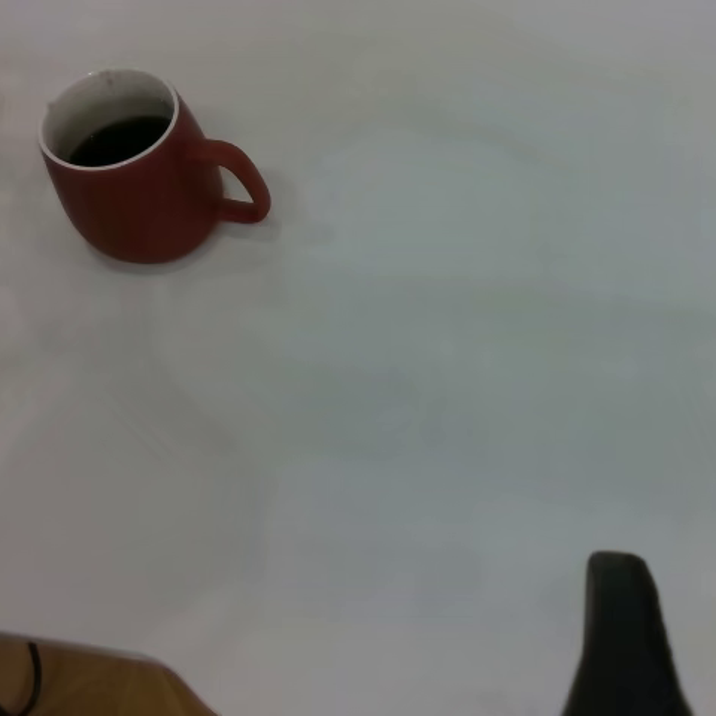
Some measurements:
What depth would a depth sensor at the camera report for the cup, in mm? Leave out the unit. 526
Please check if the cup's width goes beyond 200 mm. No
